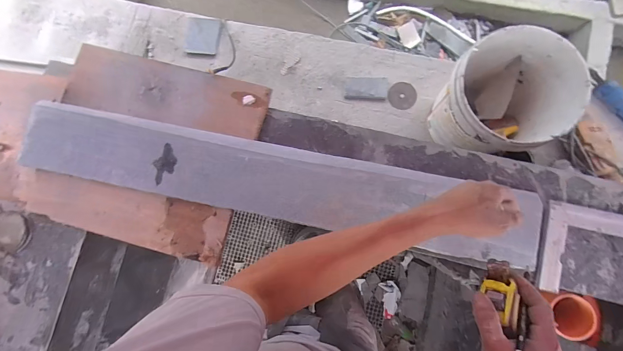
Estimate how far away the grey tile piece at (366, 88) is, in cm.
103.2
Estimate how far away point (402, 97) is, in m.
1.020
